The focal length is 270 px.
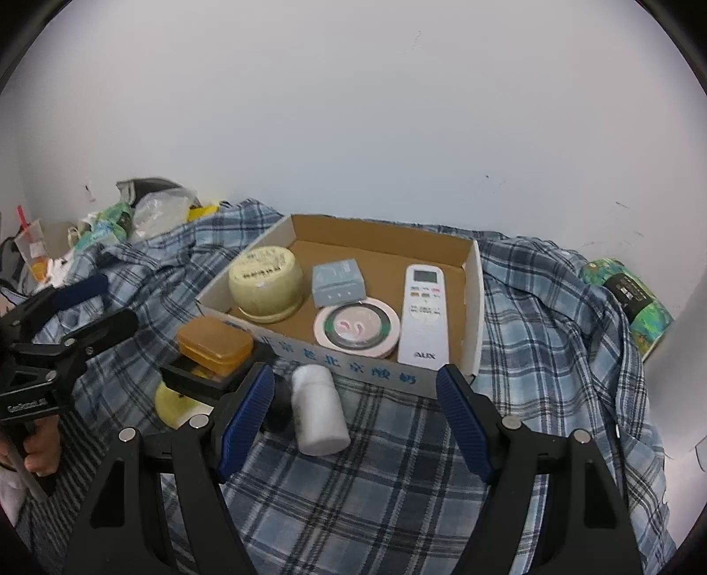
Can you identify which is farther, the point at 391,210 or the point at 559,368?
the point at 391,210

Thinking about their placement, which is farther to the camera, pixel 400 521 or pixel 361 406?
pixel 361 406

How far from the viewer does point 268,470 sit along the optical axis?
0.487ft

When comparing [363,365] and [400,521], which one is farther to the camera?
[363,365]

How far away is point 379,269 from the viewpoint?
0.310 metres

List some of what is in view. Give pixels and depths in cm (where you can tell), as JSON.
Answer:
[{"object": "small blue box", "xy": [338, 281], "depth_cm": 24.1}, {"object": "cardboard box", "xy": [475, 310], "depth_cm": 21.5}, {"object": "white bottle", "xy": [318, 414], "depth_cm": 15.3}, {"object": "white remote", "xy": [422, 319], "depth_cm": 22.8}, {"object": "green packet", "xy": [628, 292]}, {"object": "round pink tin", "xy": [356, 330], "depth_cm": 22.1}]

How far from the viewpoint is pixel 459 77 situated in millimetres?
243

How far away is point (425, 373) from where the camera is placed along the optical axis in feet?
0.543

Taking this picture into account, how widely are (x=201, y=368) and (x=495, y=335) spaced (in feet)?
0.835

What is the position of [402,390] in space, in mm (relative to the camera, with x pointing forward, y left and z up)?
(191, -37, -70)

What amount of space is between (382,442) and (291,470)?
2.52 inches

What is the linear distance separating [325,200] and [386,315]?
0.854 feet

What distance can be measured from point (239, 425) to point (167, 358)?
8.04 inches

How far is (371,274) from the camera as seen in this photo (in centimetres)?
30.3

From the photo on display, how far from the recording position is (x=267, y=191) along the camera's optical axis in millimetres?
433

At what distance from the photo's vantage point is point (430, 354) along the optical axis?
0.653 feet

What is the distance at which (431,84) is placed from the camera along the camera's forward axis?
0.859 ft

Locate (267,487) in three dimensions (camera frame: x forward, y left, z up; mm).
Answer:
(139, 55, -125)
